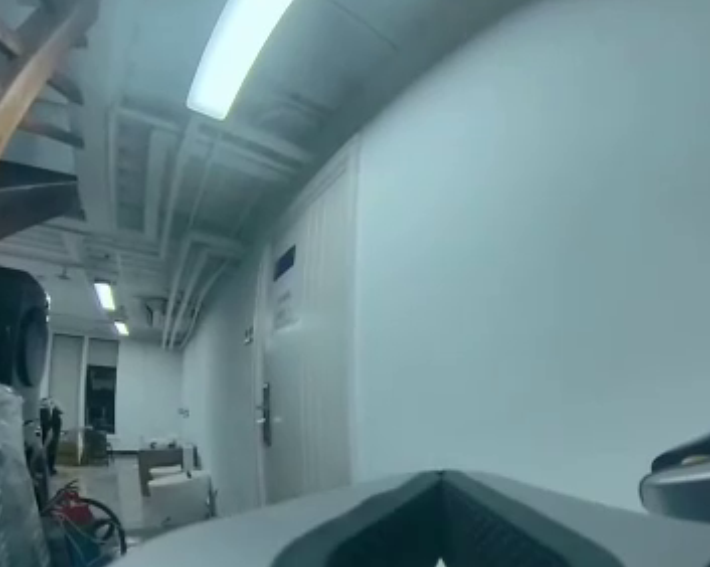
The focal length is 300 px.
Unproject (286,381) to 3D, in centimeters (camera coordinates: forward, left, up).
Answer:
(130.1, 30.8, -41.5)

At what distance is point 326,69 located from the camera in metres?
1.271

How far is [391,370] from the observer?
0.744 meters

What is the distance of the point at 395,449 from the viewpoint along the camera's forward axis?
2.218ft

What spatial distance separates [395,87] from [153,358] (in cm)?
467.9

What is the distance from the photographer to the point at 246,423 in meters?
1.704

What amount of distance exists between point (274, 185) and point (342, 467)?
170.3cm

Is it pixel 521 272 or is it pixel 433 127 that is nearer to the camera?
pixel 521 272

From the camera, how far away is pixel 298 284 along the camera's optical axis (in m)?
1.350

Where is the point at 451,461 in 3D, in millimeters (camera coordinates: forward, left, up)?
(535, -185, -368)

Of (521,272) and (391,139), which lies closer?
(521,272)

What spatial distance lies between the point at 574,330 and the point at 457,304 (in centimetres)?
25.6

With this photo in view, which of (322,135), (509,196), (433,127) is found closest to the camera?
(509,196)

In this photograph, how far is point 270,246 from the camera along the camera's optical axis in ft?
5.910

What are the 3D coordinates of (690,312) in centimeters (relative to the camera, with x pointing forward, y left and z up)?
(25.3, -45.1, -2.5)

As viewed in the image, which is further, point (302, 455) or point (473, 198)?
point (302, 455)

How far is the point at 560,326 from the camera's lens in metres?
0.420

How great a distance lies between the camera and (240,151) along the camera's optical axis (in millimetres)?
1490

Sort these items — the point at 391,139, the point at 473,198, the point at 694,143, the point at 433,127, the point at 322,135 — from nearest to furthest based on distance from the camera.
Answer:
the point at 694,143
the point at 473,198
the point at 433,127
the point at 391,139
the point at 322,135

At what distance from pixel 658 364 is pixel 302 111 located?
1716 mm

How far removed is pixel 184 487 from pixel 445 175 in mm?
3398

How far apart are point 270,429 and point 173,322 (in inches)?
119.52

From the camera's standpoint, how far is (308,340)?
116.8cm
